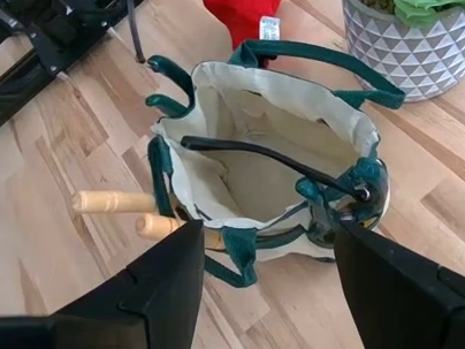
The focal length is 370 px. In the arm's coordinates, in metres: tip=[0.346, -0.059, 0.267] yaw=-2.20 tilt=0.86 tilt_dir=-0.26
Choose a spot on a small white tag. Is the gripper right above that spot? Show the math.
Small white tag: pixel (268, 23)
Spot straight below the gripper: (368, 305)
Offset right in the image: about -0.062 m
Offset up in the image: about 0.295 m
Image right, in the arm's axes = (cos(yaw), sin(yaw)) = (cos(-2.20), sin(-2.20)) = (-0.589, -0.808)
Image up, in the arm's axes = (-sin(yaw), cos(yaw)) = (0.808, -0.589)
Move = offset right * image right + offset up * image up = -0.062 * (-0.589, -0.808) + 0.295 * (0.808, -0.589) = (0.275, -0.124) m
Target = tip + move = (0.346, -0.059) + (0.275, -0.124) = (0.621, -0.183) m
Distance to move = sqrt(0.275^2 + (-0.124)^2) = 0.302 m
Lined up (within 0.02 m)? 0.302 >= 0.02, so no
